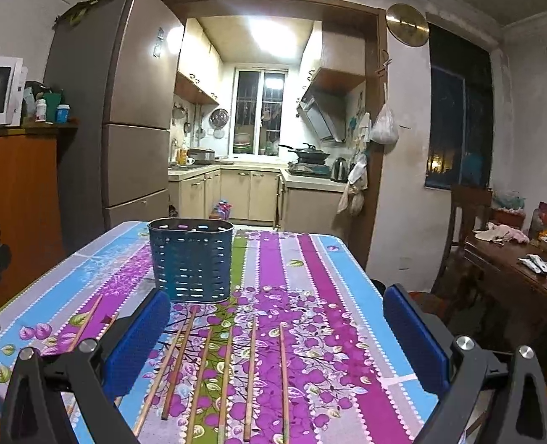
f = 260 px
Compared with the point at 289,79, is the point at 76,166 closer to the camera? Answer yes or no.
Yes.
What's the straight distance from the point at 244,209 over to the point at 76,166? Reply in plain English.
I get 2.62 m.
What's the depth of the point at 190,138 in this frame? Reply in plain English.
Roughly 3.39 m.
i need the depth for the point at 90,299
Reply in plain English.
Approximately 0.39 m.
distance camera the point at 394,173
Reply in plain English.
Its depth is about 1.54 m.
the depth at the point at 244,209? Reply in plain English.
Somewhere near 3.45 m.
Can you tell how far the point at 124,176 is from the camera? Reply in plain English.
Roughly 1.01 m.
